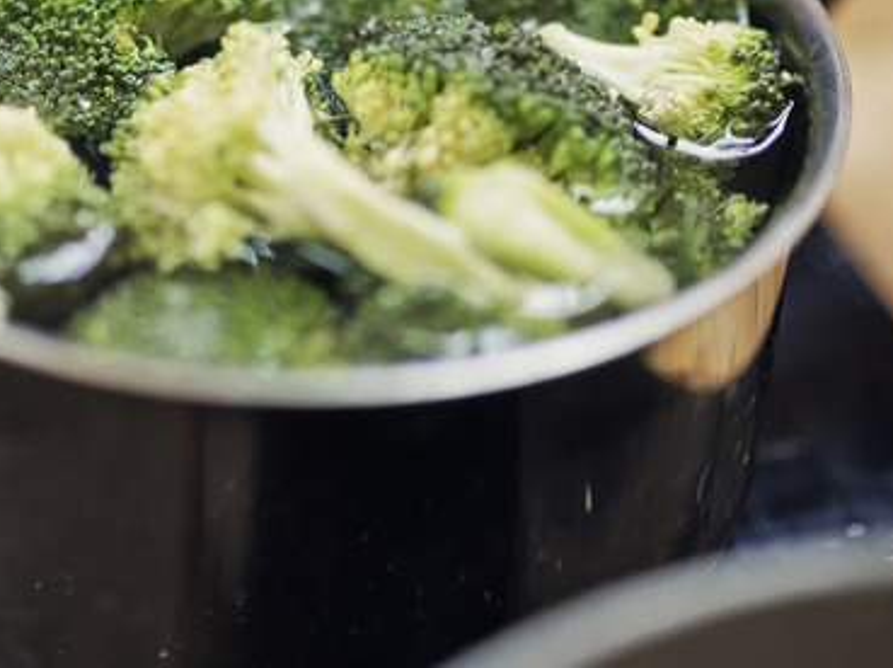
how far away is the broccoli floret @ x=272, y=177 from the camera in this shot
0.360 m.
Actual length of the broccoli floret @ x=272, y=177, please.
0.058 m.
